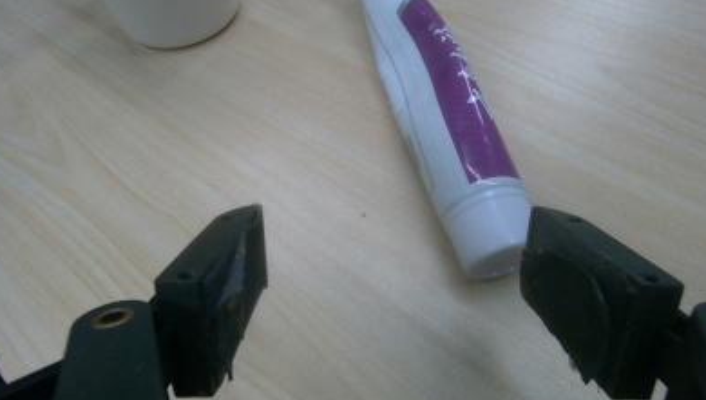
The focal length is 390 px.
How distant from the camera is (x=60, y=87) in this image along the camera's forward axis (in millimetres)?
215

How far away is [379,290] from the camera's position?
13.7 cm

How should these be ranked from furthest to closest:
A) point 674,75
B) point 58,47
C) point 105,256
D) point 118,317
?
point 58,47, point 674,75, point 105,256, point 118,317

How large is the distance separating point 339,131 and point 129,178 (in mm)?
96

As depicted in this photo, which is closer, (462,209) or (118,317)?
(118,317)

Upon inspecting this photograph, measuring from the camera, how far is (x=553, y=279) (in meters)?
0.08

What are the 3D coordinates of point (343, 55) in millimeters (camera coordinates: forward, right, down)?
(208, -5, -76)

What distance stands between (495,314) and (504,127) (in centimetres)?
8.4

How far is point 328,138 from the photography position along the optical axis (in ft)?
0.58

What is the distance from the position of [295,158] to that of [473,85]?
7.8cm

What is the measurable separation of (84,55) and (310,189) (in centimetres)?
17.3

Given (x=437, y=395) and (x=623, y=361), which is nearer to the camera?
(x=623, y=361)

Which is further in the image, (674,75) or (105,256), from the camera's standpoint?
(674,75)

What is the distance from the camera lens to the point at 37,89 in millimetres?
216

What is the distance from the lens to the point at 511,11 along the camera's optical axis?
0.21m

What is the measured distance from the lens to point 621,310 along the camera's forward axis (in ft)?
0.21

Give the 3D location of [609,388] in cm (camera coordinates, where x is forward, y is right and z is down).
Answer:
(6.9, 4.6, 3.3)

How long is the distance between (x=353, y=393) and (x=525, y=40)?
186 mm

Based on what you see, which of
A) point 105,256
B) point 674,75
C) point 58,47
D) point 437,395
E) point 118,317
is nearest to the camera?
point 118,317

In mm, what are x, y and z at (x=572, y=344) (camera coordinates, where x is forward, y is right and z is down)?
(77, 44, 29)

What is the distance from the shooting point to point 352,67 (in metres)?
0.20

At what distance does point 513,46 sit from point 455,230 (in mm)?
126

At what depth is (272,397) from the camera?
0.397 ft
